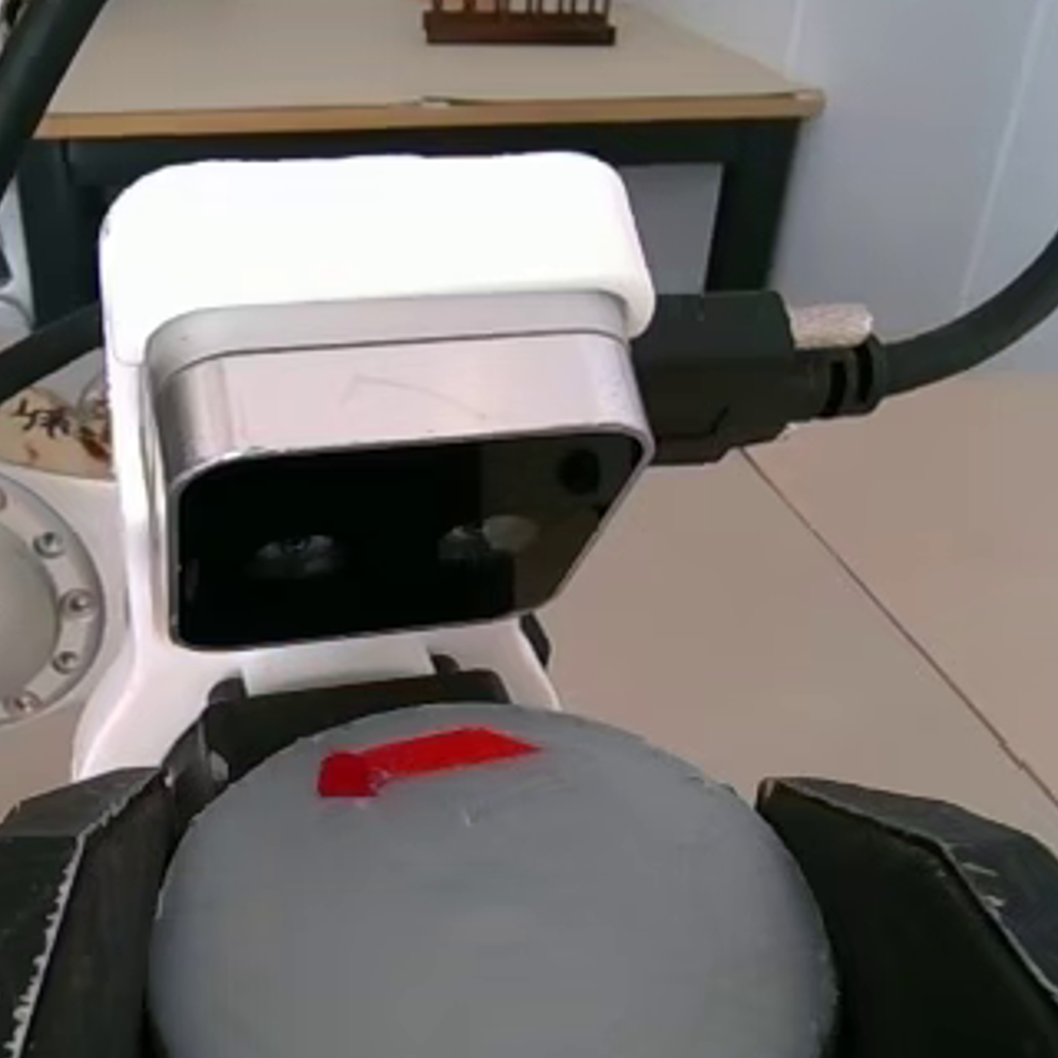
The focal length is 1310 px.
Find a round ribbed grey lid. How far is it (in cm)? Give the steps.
Pixel: (487, 990)
Edge pixels: (153, 1006), (831, 1006)
Size in the image = 831 − 153 = 678 px
Actual size ≈ 4.3 cm
Distance = focal length × actual size ÷ size in the image = 1310 × 4.3 ÷ 678 = 8.3 cm
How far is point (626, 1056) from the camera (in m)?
0.079
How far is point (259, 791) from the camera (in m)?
0.106
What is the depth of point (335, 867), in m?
0.093
